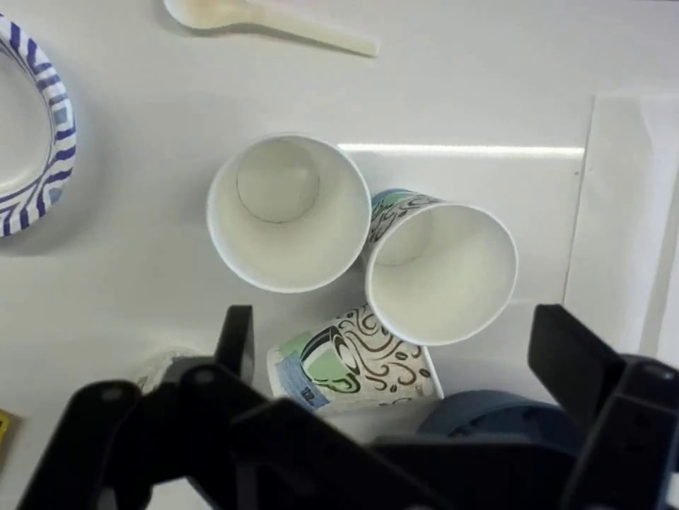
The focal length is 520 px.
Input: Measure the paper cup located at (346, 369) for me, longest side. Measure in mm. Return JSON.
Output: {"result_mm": 116}
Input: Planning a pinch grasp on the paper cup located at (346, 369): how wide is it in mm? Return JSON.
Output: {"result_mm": 69}
